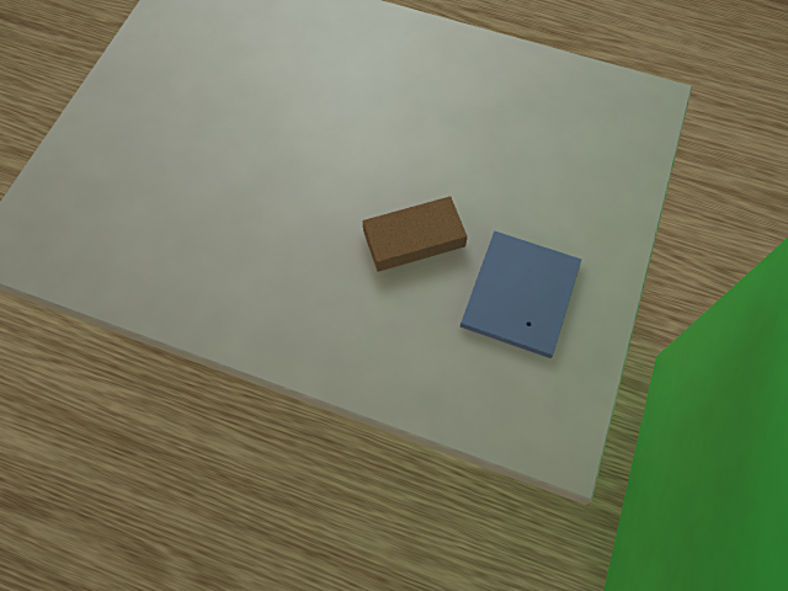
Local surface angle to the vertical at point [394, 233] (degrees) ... 90
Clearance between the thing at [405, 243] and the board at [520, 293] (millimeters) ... 25
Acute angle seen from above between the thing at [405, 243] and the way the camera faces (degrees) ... 72
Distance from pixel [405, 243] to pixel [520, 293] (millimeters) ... 136
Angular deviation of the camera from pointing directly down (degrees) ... 24
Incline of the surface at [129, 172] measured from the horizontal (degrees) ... 0
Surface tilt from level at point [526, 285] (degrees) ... 0
